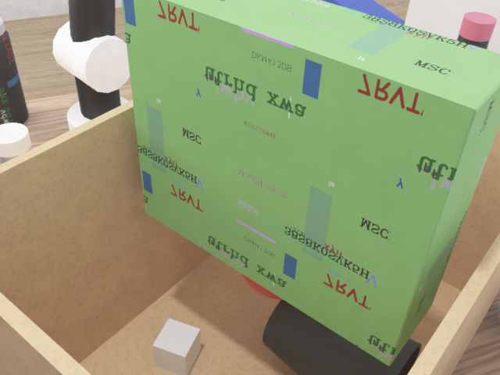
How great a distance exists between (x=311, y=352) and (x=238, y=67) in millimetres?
238

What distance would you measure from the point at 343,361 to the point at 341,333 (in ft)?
0.263

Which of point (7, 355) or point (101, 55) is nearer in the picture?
point (7, 355)

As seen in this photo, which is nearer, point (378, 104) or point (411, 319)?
point (378, 104)

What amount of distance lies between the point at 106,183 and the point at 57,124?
0.401 metres

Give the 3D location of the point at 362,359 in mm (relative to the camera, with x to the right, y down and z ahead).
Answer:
(82, 126, 398)

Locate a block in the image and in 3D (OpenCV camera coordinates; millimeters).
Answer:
(176, 347), at (-60, 132, 451)

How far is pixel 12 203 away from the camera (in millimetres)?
337

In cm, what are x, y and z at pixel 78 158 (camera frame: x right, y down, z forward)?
(-11.5, -2.0, 36.5)

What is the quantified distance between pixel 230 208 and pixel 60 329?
187 mm

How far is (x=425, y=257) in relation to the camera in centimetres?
26.4

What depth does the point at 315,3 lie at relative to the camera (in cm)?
29.7

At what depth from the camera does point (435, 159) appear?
0.234 meters

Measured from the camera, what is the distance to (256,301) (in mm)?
529

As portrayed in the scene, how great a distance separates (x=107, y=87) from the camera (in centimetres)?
66.7

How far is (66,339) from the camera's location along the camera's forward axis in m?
0.439

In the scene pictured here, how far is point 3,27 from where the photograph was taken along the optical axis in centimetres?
67.1

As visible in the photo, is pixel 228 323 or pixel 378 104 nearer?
pixel 378 104
